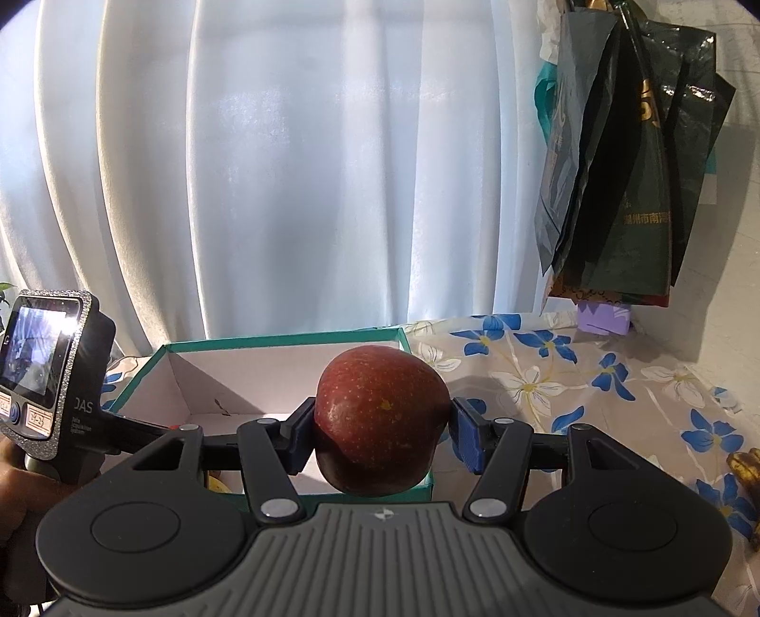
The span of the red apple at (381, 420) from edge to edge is 5 centimetres.
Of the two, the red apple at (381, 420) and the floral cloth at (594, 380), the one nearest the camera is the red apple.
